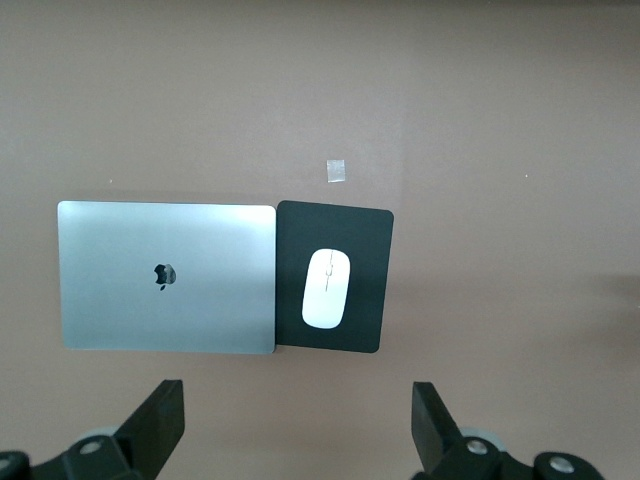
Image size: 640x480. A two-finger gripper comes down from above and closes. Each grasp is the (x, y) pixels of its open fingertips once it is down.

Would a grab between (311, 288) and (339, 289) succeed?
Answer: No

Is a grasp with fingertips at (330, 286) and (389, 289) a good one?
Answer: No

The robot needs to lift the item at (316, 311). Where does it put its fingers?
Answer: [[298, 282], [352, 293]]

